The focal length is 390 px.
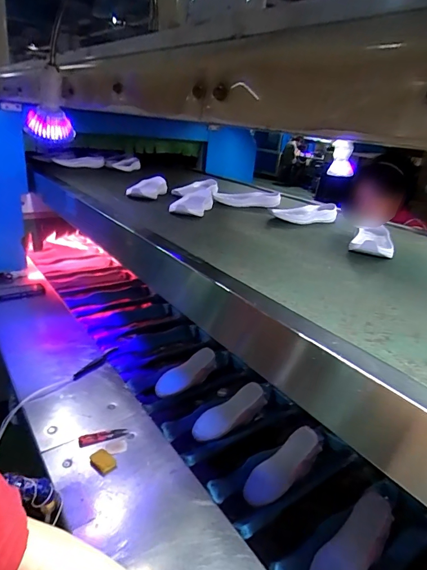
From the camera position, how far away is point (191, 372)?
3.631ft

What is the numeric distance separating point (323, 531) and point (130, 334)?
0.93 meters

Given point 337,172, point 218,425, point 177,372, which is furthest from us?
point 337,172

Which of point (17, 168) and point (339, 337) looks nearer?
point (339, 337)

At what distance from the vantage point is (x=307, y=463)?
83.4 cm

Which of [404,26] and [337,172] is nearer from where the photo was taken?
[404,26]

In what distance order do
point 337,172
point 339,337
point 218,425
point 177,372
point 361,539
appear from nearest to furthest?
point 339,337
point 361,539
point 218,425
point 177,372
point 337,172

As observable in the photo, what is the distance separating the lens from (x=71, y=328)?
4.179 feet

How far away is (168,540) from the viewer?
65.8 cm

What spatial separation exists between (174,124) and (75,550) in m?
1.71

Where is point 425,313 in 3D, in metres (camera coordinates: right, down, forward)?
(0.321, 0.043, 0.585)

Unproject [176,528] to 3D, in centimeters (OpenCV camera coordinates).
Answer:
(-6.6, 43.0, 67.5)

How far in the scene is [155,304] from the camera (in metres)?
1.64

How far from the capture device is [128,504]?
71.4cm

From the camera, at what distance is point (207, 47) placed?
413mm

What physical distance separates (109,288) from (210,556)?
1.30 meters

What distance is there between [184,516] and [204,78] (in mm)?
696

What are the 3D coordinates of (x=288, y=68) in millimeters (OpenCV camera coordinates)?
(60, -174, 314)

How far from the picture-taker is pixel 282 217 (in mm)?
1131

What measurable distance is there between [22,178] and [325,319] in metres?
1.47

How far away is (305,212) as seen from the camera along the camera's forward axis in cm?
116.7

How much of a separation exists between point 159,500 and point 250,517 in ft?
0.60
